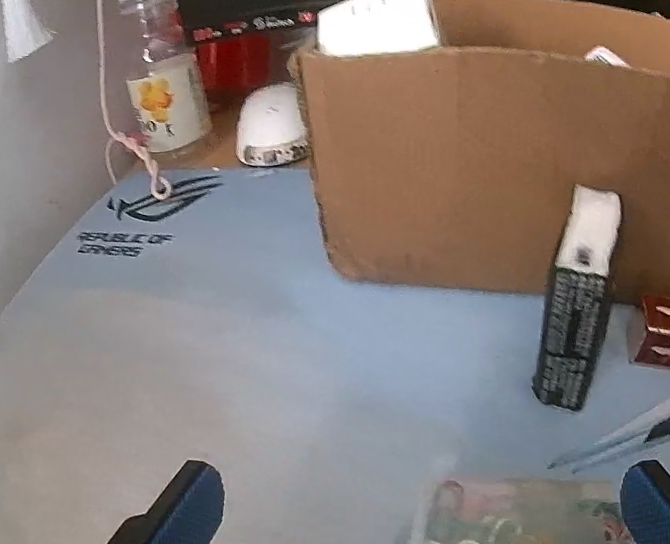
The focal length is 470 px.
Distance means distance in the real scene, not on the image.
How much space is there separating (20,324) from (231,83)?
0.950 feet

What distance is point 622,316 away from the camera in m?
0.173

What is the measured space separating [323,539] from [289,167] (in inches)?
9.35

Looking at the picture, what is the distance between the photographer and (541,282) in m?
0.181

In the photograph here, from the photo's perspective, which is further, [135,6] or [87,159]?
[87,159]

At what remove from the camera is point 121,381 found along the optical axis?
0.193 meters

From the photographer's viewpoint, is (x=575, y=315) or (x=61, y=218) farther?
(x=61, y=218)

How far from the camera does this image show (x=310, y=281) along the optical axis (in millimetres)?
220

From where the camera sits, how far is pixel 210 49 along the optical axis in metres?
0.395

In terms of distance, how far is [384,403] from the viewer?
6.43 inches

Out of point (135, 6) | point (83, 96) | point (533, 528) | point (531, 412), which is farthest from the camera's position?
point (83, 96)

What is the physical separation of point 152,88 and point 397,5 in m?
0.213

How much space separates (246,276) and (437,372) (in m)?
0.107

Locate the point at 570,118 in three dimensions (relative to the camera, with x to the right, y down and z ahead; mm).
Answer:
(71, -51, 130)

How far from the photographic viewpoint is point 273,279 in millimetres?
225

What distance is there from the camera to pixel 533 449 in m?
0.139

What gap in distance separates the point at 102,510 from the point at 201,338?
0.087m

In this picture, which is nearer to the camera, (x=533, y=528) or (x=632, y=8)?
(x=533, y=528)

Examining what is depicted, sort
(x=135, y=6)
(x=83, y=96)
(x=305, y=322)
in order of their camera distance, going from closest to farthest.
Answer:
(x=305, y=322) → (x=135, y=6) → (x=83, y=96)

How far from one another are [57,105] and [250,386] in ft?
0.912

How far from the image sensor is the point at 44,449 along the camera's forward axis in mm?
171

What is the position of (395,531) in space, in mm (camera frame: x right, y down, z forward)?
(16, 78, 127)

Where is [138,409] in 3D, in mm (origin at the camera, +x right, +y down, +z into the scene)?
(-84, 54, 179)
